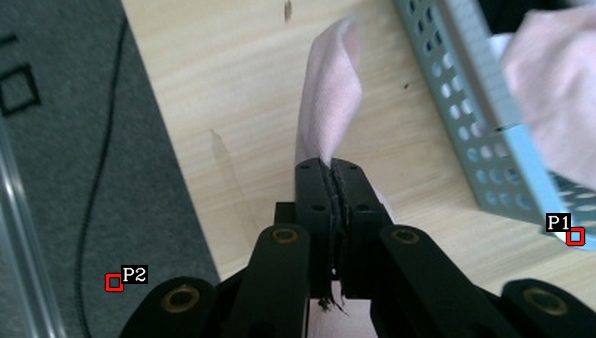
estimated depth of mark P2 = 85.9 cm
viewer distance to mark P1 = 14.3 cm
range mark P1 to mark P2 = 98.8 cm
